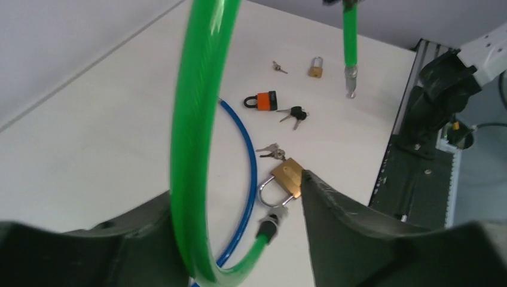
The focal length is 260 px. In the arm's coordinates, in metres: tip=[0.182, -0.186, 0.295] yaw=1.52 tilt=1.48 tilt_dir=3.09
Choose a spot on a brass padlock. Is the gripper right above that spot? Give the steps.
Brass padlock: pixel (286, 173)
Spot straight below the gripper: (251, 263)
Offset right in the picture ~ 0.061 m
Offset up in the picture ~ 0.147 m
Picture right, in the arm's axes = (cos(yaw), sin(yaw)) = (cos(1.52), sin(1.52)) = (0.051, 0.999)
Picture up, in the arm's axes = (-sin(yaw), cos(yaw)) = (-0.999, 0.051)
Move = offset right * picture right + offset up * picture up = 0.061 * (0.051, 0.999) + 0.147 * (-0.999, 0.051) = (-0.144, 0.068) m
New position = tip + move = (0.182, -0.186) + (-0.144, 0.068) = (0.038, -0.118) m
Distance to move = sqrt((-0.144)**2 + 0.068**2) = 0.159 m
Lined up (within 0.02 m)? 0.159 >= 0.02, so no
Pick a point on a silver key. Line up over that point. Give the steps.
Silver key: pixel (271, 147)
Spot straight below the gripper: (251, 263)
Offset right in the picture ~ 0.038 m
Offset up in the picture ~ 0.211 m
Picture right, in the arm's axes = (cos(yaw), sin(yaw)) = (cos(1.52), sin(1.52)) = (0.051, 0.999)
Picture up, in the arm's axes = (-sin(yaw), cos(yaw)) = (-0.999, 0.051)
Move = offset right * picture right + offset up * picture up = 0.038 * (0.051, 0.999) + 0.211 * (-0.999, 0.051) = (-0.209, 0.049) m
New position = tip + move = (0.182, -0.186) + (-0.209, 0.049) = (-0.027, -0.137) m
Distance to move = sqrt((-0.209)**2 + 0.049**2) = 0.215 m
Already lined up (within 0.02 m)? 0.215 >= 0.02, so no
